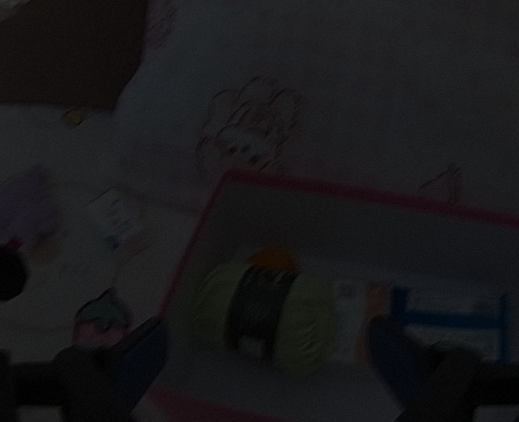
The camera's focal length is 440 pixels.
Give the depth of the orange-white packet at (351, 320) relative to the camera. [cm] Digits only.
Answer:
36.6
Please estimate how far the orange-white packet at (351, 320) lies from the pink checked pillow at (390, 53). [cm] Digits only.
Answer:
25.1
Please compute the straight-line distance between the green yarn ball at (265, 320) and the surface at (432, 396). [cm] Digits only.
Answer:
27.0
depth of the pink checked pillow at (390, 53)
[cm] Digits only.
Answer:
39.3
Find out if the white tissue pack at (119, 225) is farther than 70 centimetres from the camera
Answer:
No
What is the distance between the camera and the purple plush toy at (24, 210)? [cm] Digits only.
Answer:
46.3
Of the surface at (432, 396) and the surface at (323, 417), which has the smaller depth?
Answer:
surface at (432, 396)
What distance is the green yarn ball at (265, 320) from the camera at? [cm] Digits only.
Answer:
33.4
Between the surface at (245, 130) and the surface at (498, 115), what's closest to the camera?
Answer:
surface at (498, 115)
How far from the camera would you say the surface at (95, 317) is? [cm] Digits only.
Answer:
41.1
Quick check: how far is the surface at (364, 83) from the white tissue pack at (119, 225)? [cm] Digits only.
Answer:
29.1
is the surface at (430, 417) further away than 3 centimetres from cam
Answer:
Yes
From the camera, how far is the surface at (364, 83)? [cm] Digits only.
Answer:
41.0
